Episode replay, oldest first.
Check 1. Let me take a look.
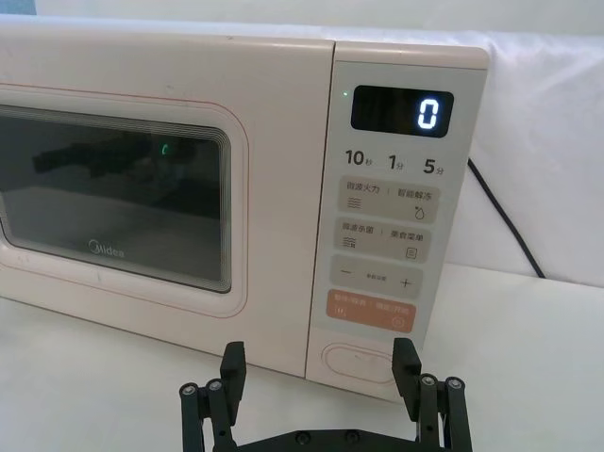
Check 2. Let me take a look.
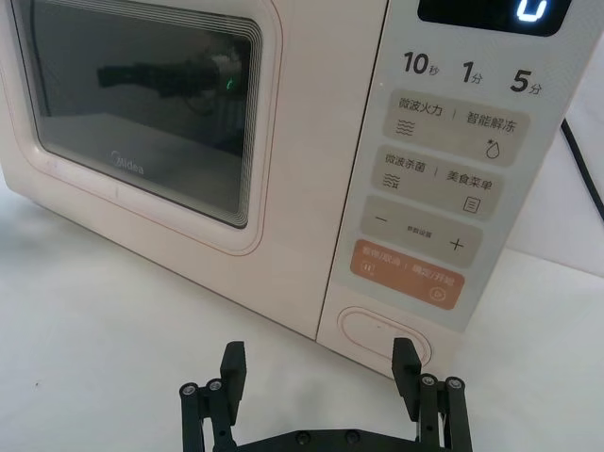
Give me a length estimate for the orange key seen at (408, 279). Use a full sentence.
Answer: Judging from the image, the orange key seen at (408, 279) is about 0.058 m long.
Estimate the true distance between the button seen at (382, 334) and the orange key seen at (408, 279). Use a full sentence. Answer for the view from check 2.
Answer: The orange key seen at (408, 279) lies at a distance from the button seen at (382, 334) of about 0.044 m.
